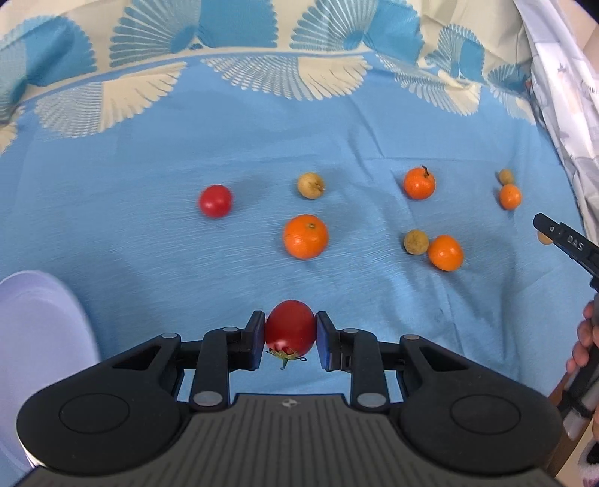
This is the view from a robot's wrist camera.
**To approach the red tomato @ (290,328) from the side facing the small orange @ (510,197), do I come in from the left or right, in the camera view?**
right

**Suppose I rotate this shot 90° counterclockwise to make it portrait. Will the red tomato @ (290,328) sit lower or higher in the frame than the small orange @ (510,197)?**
lower

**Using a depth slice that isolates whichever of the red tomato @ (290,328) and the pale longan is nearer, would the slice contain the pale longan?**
no

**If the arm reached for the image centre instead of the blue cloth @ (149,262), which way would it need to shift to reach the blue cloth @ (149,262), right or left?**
left

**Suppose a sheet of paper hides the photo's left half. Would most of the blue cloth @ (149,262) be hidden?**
yes

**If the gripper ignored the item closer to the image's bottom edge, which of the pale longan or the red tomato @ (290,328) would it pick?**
the pale longan

